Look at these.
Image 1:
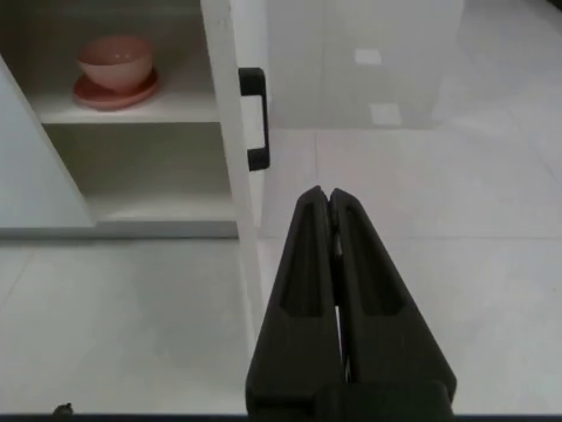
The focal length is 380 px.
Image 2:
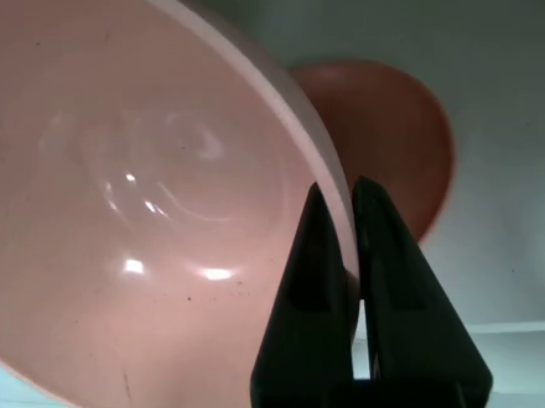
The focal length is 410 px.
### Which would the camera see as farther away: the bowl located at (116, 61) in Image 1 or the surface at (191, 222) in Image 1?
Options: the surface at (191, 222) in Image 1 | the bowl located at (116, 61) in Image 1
the surface at (191, 222) in Image 1

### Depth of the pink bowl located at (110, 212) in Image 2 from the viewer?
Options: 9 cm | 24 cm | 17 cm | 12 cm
17 cm

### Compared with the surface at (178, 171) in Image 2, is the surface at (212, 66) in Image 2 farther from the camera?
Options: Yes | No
No

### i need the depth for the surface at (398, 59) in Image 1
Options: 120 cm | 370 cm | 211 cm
120 cm

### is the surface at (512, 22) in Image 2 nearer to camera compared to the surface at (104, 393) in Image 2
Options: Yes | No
No

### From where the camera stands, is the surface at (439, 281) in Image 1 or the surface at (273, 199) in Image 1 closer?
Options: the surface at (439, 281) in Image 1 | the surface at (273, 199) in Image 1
the surface at (439, 281) in Image 1

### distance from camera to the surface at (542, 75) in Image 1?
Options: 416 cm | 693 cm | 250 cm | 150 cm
150 cm

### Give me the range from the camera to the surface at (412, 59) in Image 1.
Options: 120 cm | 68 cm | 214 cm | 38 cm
120 cm

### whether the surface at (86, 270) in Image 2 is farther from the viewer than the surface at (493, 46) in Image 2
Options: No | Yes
No

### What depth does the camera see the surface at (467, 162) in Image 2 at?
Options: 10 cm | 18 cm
18 cm

